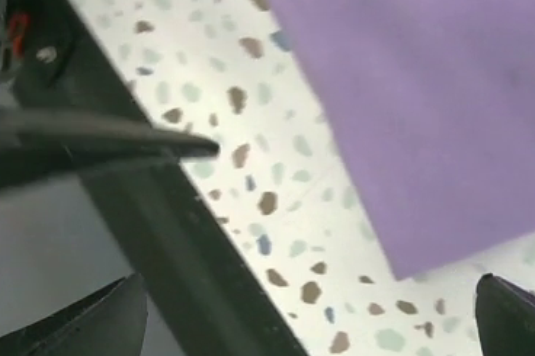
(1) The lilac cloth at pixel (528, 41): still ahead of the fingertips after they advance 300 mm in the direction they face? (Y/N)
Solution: N
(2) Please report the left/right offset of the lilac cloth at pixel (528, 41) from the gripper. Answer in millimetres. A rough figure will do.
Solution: 110 mm right
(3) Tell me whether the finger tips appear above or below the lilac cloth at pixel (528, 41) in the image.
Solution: below
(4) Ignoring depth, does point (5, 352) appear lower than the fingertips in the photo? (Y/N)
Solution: Y
